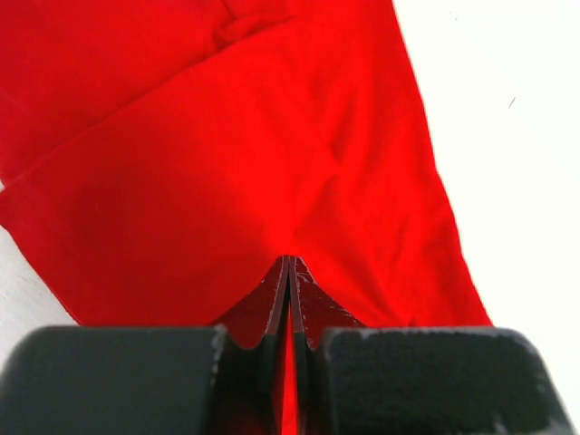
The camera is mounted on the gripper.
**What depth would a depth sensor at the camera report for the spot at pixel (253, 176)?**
Close to 6.8 in.

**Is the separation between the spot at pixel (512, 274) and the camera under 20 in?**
yes

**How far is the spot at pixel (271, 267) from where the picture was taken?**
Around 5.1 in.

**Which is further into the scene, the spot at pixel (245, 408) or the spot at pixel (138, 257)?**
The spot at pixel (138, 257) is farther.

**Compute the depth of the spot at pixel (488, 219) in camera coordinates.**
Roughly 8.8 in from the viewpoint.

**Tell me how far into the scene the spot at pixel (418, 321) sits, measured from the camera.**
I'd say 8.1 in.

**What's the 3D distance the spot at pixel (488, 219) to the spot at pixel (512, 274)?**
I get 1.7 in.

